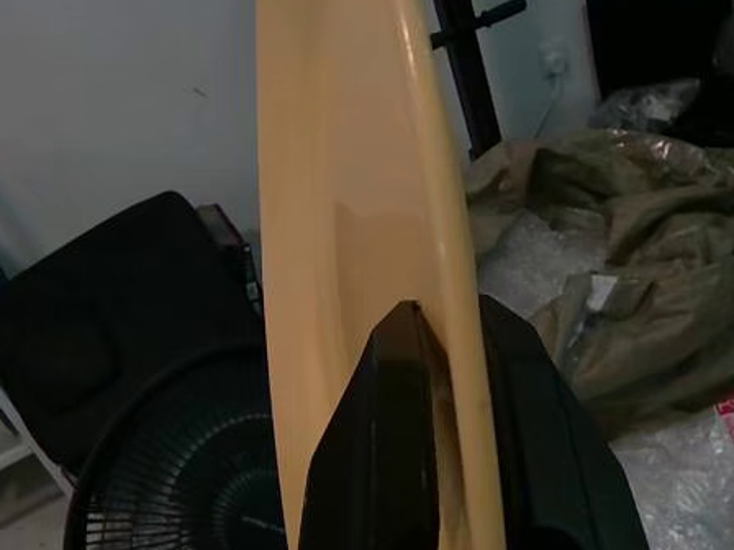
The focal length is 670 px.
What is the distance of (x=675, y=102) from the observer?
1510 mm

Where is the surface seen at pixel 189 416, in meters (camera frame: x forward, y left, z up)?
(0.582, 0.152, -0.121)

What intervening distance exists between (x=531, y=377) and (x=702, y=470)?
29.36 inches

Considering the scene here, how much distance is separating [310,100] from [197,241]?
1.023 meters

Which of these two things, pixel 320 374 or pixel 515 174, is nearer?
pixel 320 374

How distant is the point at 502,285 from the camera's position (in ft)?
2.855

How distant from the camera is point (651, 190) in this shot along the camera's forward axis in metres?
0.922

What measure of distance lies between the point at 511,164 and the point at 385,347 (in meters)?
0.879

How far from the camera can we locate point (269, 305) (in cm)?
22.2

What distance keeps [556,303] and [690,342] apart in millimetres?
145

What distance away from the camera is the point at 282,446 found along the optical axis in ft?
0.705

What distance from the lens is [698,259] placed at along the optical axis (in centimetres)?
73.7

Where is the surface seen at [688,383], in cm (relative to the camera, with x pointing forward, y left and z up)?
(76.9, -36.6, -12.3)

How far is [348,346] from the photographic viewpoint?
0.587 ft

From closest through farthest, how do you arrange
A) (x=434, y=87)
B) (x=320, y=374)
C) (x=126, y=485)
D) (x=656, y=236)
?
(x=434, y=87) → (x=320, y=374) → (x=126, y=485) → (x=656, y=236)

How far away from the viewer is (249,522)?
60.0 cm

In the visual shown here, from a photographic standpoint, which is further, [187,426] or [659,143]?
[659,143]

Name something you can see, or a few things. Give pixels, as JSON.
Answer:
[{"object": "plate", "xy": [349, 161]}]
